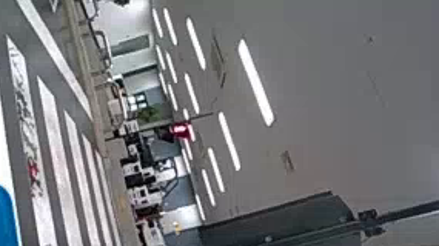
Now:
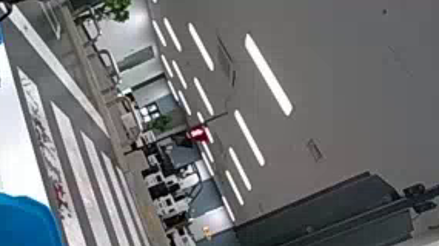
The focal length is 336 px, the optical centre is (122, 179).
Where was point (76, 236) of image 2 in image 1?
[44, 216]
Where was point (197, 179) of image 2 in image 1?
[174, 174]
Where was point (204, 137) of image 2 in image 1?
[186, 134]
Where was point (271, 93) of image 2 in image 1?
[256, 100]
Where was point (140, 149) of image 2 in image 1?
[122, 138]
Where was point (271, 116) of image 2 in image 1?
[253, 123]
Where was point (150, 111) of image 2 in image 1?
[137, 100]
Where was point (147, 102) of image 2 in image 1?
[135, 91]
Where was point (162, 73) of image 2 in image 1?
[155, 64]
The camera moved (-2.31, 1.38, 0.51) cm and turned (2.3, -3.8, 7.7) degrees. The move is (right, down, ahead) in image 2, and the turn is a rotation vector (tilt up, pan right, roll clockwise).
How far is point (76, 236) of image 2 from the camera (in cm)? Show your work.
Same point in image 1: (44, 216)
Lens distortion: small
Corrected for the turn = (44, 216) rotated by (-2.3, 3.8, -7.7) degrees = (73, 238)
Parallax in x = 73 - 76 = -3 px, too small to triangulate
Estimated depth: about 289.0 cm
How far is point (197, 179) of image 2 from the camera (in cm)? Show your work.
Same point in image 1: (174, 174)
Lens distortion: small
Corrected for the turn = (174, 174) rotated by (-2.3, 3.8, -7.7) degrees = (197, 179)
Parallax in x = 197 - 197 = 0 px, too small to triangulate
Estimated depth: about 919.9 cm
